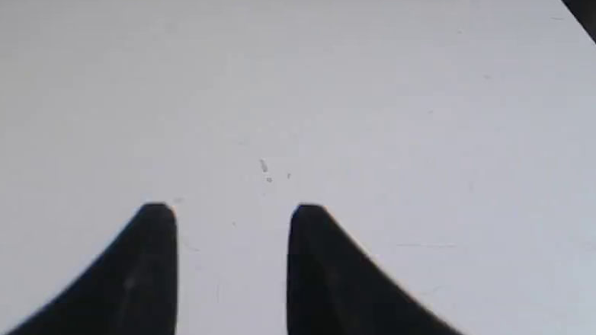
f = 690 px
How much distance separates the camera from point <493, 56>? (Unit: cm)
47.2 centimetres.
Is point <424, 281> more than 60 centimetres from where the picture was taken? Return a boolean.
False
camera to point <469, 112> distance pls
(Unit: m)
0.420 metres.
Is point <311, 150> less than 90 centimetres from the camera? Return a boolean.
True
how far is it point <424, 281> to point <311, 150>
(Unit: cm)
9.7 centimetres.
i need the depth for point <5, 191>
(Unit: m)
0.336 metres.
